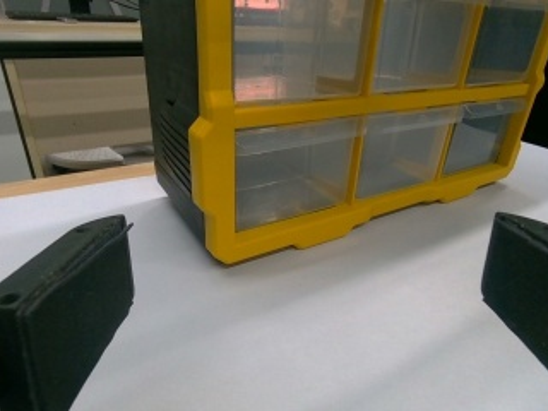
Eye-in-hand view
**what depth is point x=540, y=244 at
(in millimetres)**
75 mm.

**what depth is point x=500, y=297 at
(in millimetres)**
86 mm.

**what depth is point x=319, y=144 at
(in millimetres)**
293 mm.

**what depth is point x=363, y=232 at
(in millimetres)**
341 mm.

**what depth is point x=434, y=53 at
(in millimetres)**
319 mm.

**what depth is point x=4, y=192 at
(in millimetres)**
489 mm.

